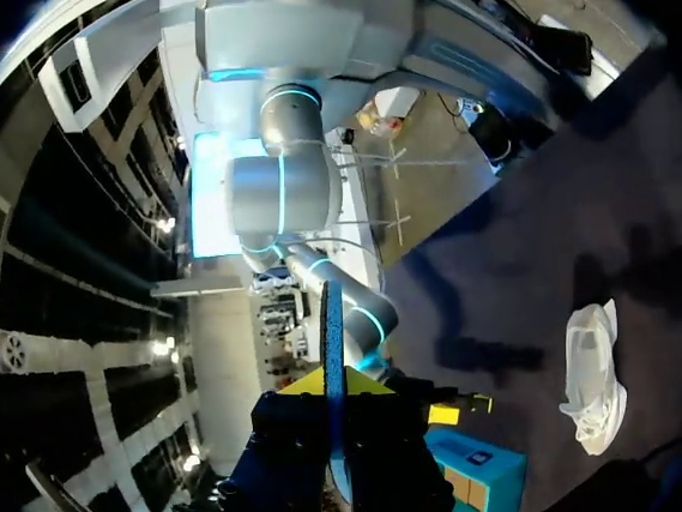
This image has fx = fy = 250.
Query: what depth is the spot at (411, 246) at
[cm] Round it. Just the number.
Result: 216
Query: what depth is the spot at (308, 84) at
[cm] Round it. Just the number.
Result: 42
Query: what depth is the spot at (348, 53) at
[cm] Round it. Just the number.
Result: 30
Query: what depth is the spot at (312, 344) at
[cm] Round it. Just the number.
Result: 393
